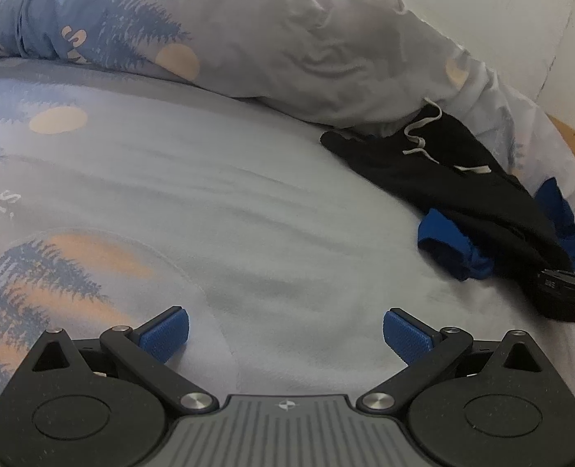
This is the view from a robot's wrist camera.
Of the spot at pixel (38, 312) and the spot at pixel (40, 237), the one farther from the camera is the spot at pixel (40, 237).
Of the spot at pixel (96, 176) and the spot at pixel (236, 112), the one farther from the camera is the spot at pixel (236, 112).
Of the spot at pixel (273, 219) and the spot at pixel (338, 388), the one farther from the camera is the spot at pixel (273, 219).
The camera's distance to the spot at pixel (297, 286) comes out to 20.8 cm.
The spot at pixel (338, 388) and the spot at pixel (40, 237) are 20.6 cm apart.
